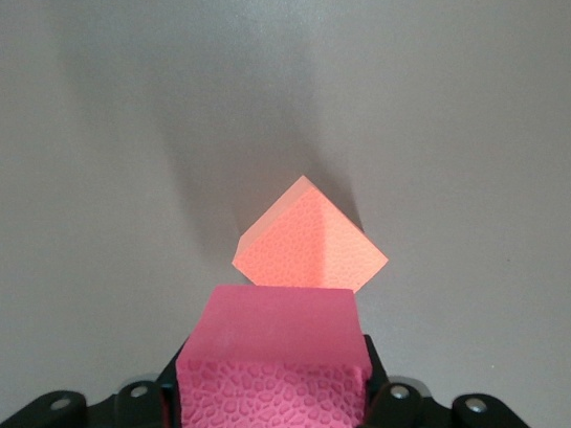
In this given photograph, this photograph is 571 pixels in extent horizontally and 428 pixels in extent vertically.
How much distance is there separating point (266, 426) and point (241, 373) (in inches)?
0.74

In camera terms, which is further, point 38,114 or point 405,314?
point 405,314

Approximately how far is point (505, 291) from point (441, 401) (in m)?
0.097

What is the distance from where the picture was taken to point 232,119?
0.262m

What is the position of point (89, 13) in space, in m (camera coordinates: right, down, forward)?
(-0.119, -0.122, 0.251)

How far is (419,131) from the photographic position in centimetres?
26.6

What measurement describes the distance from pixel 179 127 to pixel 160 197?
4.7 cm

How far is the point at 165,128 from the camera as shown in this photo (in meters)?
0.263

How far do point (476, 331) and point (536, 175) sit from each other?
12.0 cm

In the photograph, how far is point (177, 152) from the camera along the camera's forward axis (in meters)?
0.265

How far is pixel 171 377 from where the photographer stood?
0.412ft

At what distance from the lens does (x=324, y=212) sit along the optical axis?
21.1 centimetres

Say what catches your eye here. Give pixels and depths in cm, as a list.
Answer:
- orange cube [308, 244]: 21.4 cm
- red cube [270, 374]: 11.7 cm

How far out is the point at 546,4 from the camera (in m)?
0.253

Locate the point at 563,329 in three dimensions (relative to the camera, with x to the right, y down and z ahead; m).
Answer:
(0.208, 0.087, 0.292)

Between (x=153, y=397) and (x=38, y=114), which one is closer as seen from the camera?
(x=153, y=397)

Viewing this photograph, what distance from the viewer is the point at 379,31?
10.02 inches

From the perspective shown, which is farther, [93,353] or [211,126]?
[93,353]
